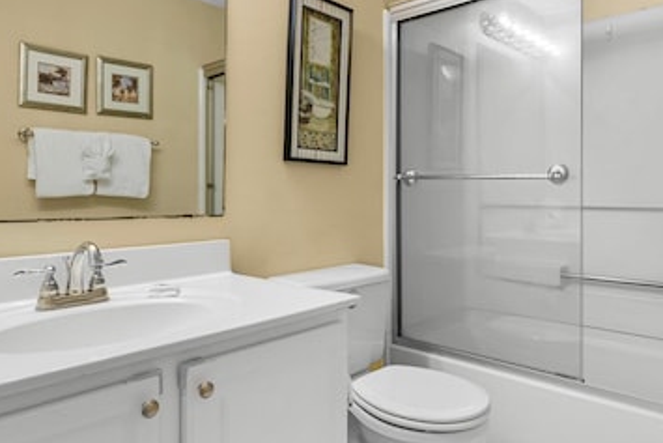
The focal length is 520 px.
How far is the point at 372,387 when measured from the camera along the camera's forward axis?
1.64 meters

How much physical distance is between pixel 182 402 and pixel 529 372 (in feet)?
4.57

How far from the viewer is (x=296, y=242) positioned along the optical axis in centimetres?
193

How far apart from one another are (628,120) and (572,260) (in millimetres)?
812

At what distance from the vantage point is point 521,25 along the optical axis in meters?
1.90

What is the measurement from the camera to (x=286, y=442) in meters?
1.15

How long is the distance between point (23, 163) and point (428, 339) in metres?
1.64

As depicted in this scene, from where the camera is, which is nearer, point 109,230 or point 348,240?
point 109,230

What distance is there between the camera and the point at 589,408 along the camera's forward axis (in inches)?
67.9

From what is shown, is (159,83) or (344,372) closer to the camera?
(344,372)

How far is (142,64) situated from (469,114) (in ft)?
4.22

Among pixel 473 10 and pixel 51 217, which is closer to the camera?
pixel 51 217

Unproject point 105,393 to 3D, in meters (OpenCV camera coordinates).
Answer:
(-0.37, 0.28, 0.88)

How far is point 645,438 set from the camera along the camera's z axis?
160 centimetres

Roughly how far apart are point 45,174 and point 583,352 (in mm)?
1863

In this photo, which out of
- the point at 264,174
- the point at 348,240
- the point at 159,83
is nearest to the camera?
the point at 159,83

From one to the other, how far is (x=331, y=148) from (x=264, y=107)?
34 cm

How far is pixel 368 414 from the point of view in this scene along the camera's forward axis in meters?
1.56

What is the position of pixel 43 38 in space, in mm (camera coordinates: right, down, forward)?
(-716, -459, 1289)

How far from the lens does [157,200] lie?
4.99ft

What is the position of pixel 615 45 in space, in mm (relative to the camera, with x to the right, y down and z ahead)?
(1293, -800, 2248)

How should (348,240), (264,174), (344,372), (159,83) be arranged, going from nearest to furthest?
(344,372), (159,83), (264,174), (348,240)

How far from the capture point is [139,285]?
4.78 ft
